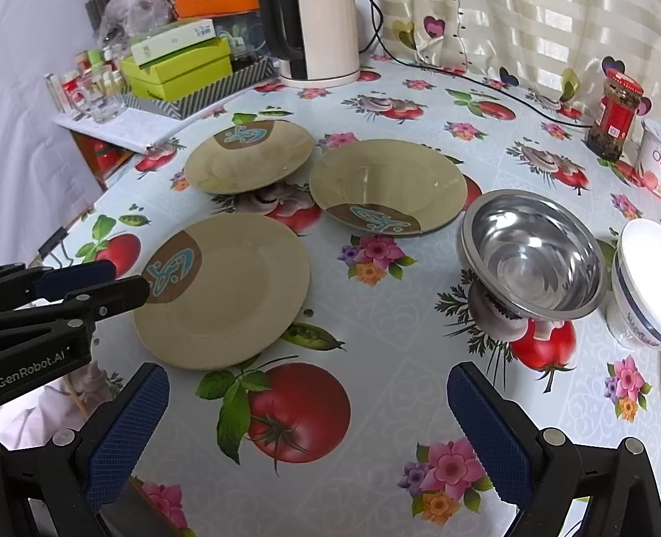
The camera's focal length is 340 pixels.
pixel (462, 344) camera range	0.217 meters
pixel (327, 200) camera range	0.289 meters
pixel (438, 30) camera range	0.516 meters
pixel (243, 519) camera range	0.152 meters
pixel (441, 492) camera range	0.158 meters
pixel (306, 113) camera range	0.438 meters
